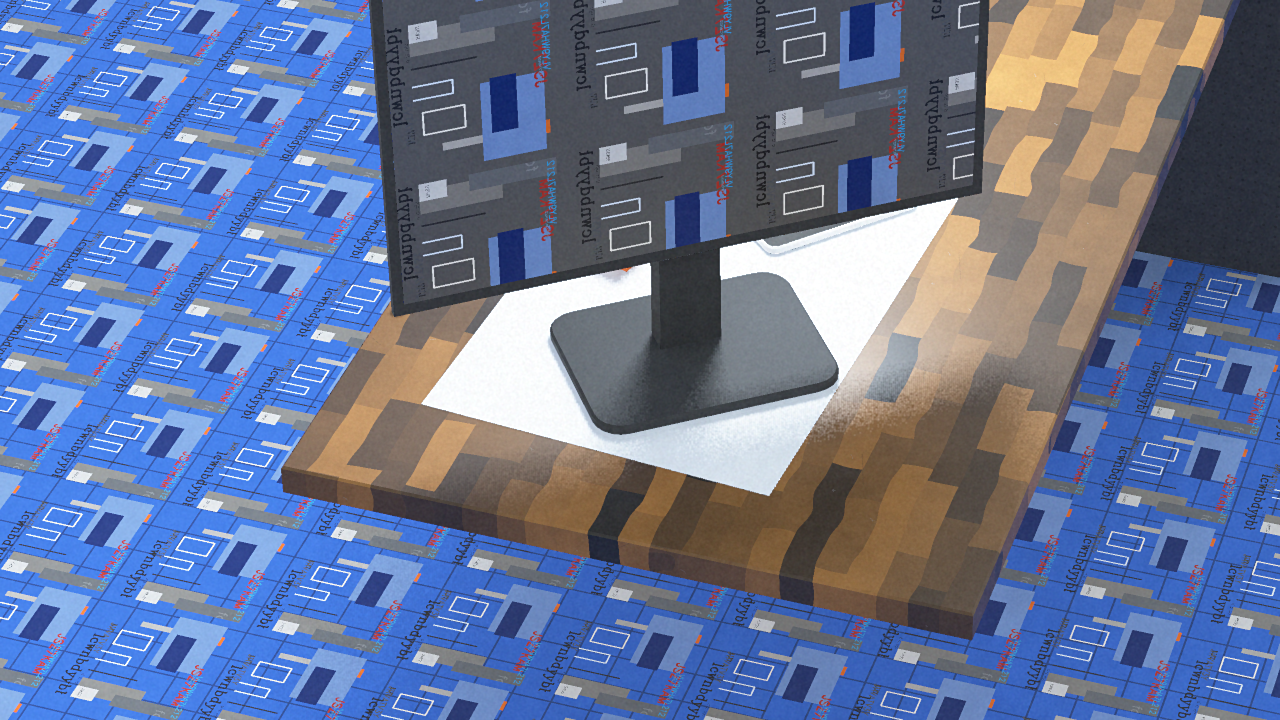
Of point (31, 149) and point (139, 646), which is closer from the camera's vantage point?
point (139, 646)

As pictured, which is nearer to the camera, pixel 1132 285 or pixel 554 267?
pixel 554 267

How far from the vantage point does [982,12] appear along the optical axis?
329.4 cm

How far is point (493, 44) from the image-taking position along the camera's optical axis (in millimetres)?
3157

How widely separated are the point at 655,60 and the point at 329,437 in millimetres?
432

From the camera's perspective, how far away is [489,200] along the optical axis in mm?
3248

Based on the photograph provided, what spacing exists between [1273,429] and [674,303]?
136.0cm

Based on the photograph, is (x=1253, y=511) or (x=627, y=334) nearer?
(x=627, y=334)

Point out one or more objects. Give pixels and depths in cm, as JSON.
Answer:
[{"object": "monitor", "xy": [664, 169], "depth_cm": 328.6}]

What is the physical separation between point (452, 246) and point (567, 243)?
101 mm

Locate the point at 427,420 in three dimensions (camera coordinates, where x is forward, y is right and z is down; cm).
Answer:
(336.0, -18.0, 5.1)

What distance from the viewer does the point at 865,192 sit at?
3368mm

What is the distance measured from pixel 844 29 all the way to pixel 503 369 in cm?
42.8

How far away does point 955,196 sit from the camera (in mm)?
3403

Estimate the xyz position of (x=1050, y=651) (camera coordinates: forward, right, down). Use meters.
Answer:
(4.260, 0.441, 0.313)

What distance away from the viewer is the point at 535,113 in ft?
10.533

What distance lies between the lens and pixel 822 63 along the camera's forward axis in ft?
10.736

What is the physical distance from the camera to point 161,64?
518.6cm
